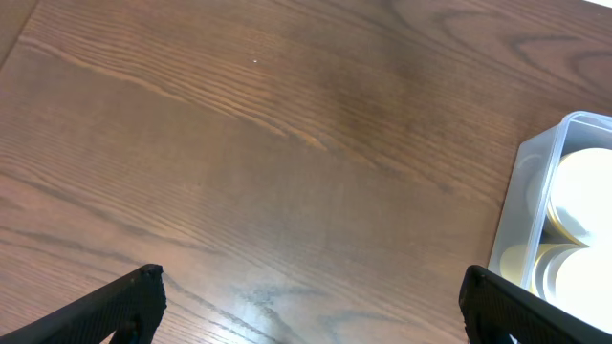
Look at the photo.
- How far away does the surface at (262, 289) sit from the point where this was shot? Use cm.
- Estimated at 41.0 centimetres.
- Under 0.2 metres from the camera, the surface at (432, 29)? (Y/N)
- N
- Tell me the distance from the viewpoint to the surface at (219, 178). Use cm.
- Estimated at 43.6 centimetres.
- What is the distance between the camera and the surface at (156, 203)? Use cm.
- Maybe 43.2 centimetres.
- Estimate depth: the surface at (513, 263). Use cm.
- 35.0 centimetres from the camera.
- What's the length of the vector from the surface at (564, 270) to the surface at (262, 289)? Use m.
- Close to 0.333 metres.
